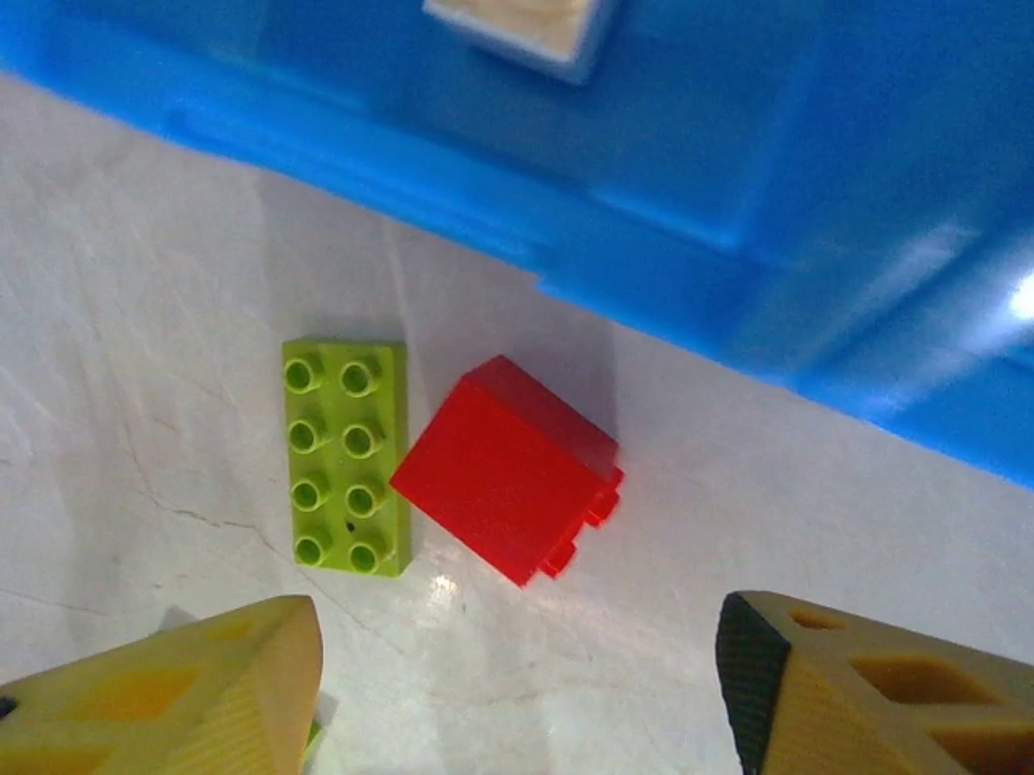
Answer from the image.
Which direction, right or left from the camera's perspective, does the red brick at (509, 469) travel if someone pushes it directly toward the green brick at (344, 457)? left
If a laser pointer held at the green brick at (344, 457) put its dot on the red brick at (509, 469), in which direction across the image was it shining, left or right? right
